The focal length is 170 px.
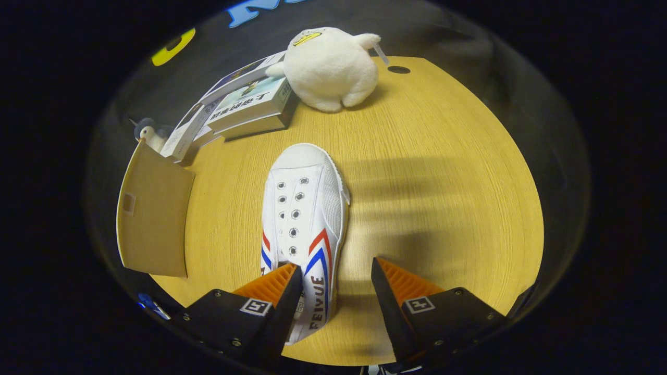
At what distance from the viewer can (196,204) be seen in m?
0.27

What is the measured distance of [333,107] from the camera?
25.0cm

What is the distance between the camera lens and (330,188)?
0.529 feet

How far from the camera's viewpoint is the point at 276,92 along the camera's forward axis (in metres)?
0.21

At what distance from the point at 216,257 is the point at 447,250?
34.8cm

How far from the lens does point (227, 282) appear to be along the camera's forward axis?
0.668ft

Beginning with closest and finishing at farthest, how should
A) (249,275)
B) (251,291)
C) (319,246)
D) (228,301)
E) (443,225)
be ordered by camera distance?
(228,301) → (251,291) → (319,246) → (443,225) → (249,275)

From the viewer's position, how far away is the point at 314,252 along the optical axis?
0.13 m

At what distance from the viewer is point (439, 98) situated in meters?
0.23

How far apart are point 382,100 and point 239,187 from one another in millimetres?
297

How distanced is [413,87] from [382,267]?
35.1cm

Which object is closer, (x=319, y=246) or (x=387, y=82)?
(x=319, y=246)

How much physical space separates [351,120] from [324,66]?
0.352 ft

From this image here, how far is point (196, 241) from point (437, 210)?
42.1cm

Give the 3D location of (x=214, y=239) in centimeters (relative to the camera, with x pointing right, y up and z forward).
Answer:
(-21.7, -9.2, 23.3)

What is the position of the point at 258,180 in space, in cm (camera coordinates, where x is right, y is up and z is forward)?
(-12.7, 2.4, 24.8)

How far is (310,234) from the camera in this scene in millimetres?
140

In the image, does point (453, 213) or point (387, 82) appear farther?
point (387, 82)

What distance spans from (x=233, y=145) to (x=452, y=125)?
41.0 centimetres

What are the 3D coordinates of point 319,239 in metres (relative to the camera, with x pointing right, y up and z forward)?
(-0.016, -0.044, 0.139)

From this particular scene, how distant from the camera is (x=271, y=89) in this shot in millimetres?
217

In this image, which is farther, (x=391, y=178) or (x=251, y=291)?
(x=391, y=178)

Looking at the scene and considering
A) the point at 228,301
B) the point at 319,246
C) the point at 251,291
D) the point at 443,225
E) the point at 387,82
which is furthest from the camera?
the point at 387,82
